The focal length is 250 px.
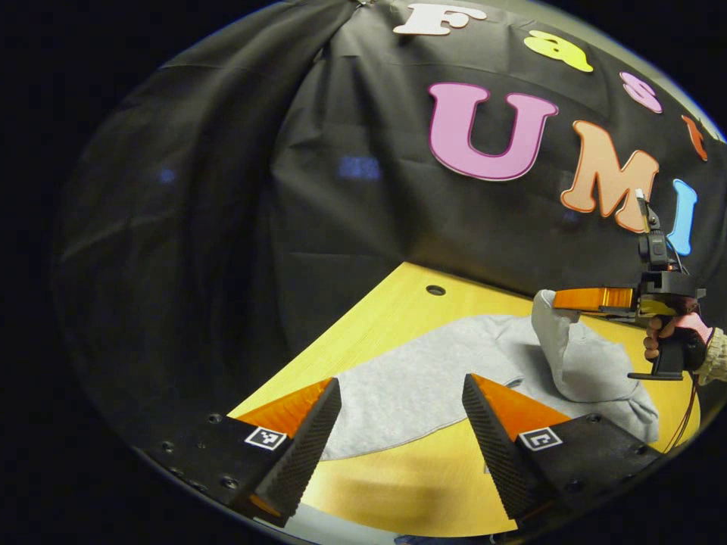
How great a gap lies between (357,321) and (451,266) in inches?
15.61

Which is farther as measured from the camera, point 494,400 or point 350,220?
point 350,220

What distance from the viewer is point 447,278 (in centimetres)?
69.2

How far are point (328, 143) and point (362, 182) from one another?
0.169 meters

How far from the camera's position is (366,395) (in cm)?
29.7

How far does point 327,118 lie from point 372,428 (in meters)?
0.792

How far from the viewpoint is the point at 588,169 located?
368 millimetres

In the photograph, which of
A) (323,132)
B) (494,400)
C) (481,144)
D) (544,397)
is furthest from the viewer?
(323,132)

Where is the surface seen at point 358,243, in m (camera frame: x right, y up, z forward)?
(-0.016, 0.099, 0.726)

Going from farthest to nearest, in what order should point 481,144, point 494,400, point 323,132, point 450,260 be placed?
point 450,260 → point 323,132 → point 481,144 → point 494,400

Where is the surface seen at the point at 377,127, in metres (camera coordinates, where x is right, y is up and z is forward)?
(0.020, 0.465, 0.572)

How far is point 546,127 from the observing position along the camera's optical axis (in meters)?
0.377

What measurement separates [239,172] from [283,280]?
40.5 cm

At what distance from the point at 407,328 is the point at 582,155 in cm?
68.0

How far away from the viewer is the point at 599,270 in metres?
0.452

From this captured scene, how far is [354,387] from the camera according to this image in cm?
30.9

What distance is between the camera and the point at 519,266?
594 millimetres

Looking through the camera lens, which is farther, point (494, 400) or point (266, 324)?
point (266, 324)

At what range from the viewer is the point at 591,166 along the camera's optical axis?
0.358m

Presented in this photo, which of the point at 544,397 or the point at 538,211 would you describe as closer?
the point at 544,397

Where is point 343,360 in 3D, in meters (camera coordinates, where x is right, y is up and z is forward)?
(-0.036, -0.157, 0.360)

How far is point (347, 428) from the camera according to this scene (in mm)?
243

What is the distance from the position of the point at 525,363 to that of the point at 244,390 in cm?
83.4
